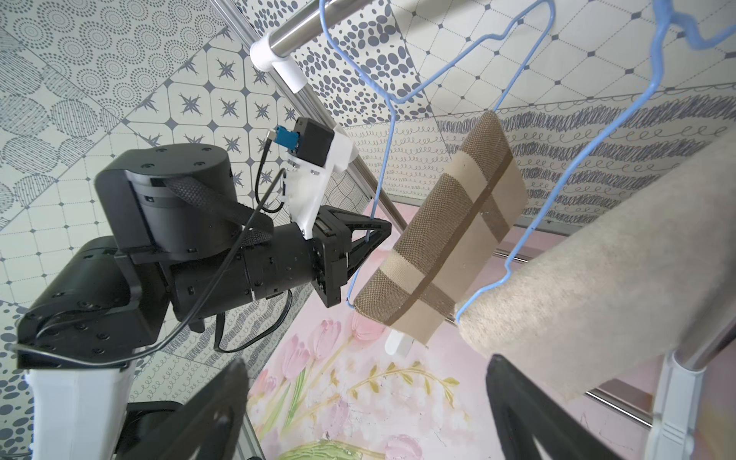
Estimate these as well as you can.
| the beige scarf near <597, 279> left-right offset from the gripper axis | right by 18.1 centimeters |
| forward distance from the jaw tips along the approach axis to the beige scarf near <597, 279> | 10.1 centimeters |
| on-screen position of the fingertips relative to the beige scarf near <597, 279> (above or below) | below |
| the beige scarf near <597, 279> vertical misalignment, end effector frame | down by 3.7 centimeters |
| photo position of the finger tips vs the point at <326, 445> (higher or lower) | higher |
